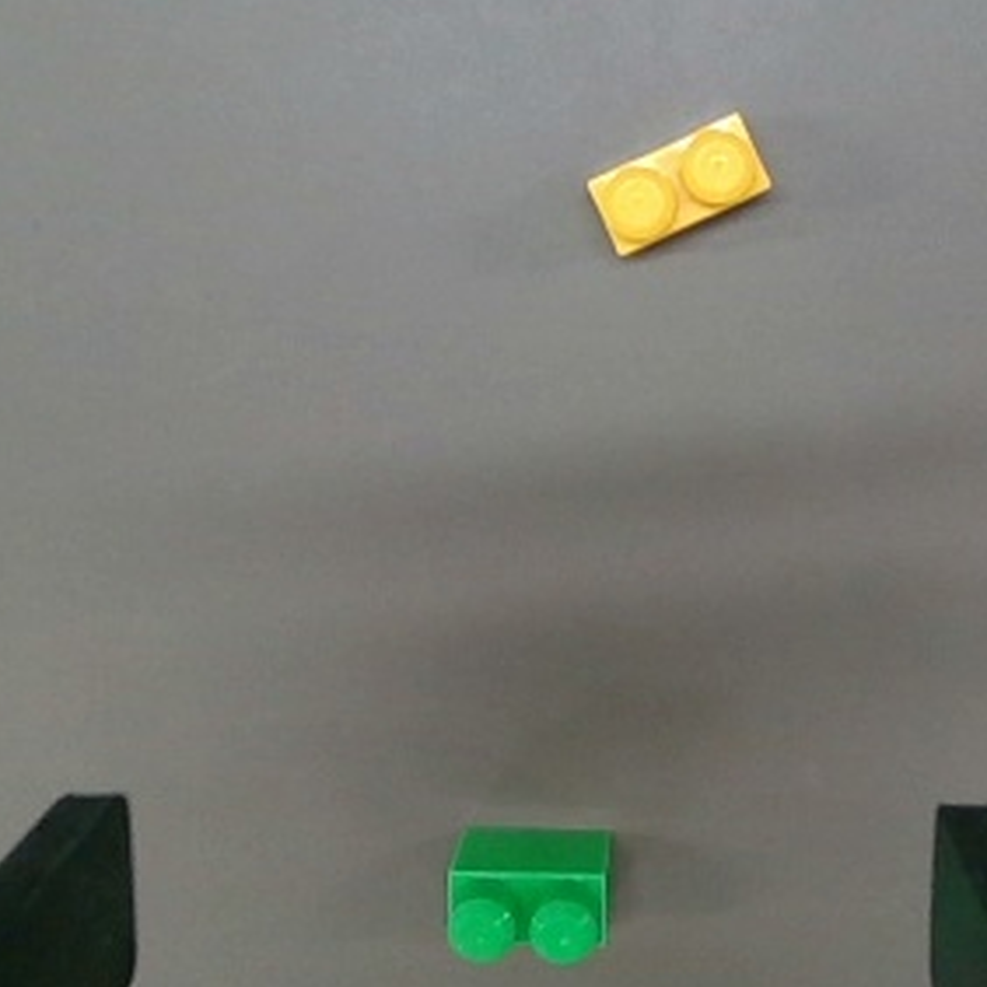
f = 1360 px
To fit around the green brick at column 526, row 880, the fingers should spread 6.1 centimeters.
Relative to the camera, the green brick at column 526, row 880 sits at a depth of 53.0 centimeters.
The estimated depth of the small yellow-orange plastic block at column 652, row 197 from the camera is 49.5 centimeters.
